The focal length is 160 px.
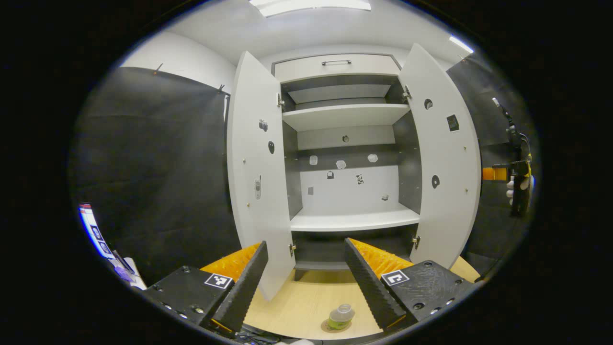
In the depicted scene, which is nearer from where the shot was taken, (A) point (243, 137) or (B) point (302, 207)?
(A) point (243, 137)

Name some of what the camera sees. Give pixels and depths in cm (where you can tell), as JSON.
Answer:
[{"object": "small clear bottle", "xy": [341, 316]}, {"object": "handle", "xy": [336, 63], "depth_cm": 43.1}, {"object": "cabinet", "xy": [352, 221], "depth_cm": 51.8}]

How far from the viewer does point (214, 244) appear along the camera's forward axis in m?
0.832

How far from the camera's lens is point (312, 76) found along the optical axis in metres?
0.461

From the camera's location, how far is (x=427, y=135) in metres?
0.338

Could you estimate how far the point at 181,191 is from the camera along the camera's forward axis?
0.686 metres

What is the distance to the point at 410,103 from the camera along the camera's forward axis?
38.4 cm

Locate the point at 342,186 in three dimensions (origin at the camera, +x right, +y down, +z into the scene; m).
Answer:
(0.178, 0.064, 0.735)

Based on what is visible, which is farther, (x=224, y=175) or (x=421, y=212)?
(x=224, y=175)

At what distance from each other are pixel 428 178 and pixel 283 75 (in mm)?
657

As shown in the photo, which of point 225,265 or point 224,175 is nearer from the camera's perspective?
point 225,265

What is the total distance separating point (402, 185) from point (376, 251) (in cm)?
64.1

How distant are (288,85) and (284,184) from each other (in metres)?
0.436

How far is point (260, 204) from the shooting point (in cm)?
33.4

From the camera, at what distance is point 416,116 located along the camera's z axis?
14.74 inches

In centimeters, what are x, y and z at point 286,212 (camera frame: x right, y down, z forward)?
(-6.4, 13.9, 47.9)

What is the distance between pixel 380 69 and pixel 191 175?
45.32 inches

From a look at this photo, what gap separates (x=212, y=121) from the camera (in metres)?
0.923
